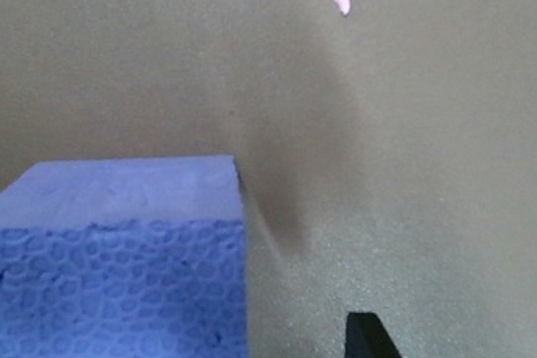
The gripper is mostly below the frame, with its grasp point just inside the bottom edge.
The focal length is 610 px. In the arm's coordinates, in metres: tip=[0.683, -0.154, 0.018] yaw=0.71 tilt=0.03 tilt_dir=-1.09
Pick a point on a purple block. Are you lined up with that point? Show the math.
Purple block: at (119, 318)
Going straight down, the gripper lands at: (169, 342)
Offset right in the picture ≈ -0.006 m
Offset up in the picture ≈ 0.026 m
Picture right, in the arm's axes = (cos(yaw), sin(yaw)) = (cos(0.71), sin(0.71)) = (0.758, 0.652)
Picture up, in the arm's axes = (-sin(yaw), cos(yaw)) = (-0.652, 0.758)
Move = offset right × picture right + offset up × picture up = -0.006 × (0.758, 0.652) + 0.026 × (-0.652, 0.758) = (-0.021, 0.016) m
Goal = tip + move = (0.683, -0.154) + (-0.021, 0.016) = (0.662, -0.138) m
Distance to move = √((-0.021)² + 0.016²) = 0.026 m
Lined up (within 0.02 m)? 0.026 ≥ 0.02, so no
